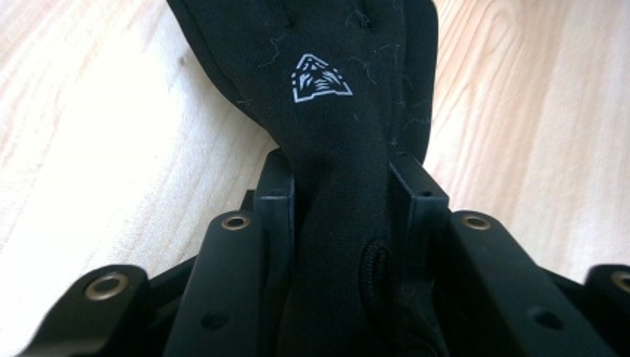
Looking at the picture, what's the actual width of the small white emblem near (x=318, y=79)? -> About 1.4 centimeters.
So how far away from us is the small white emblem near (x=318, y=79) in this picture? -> About 9.3 centimeters.
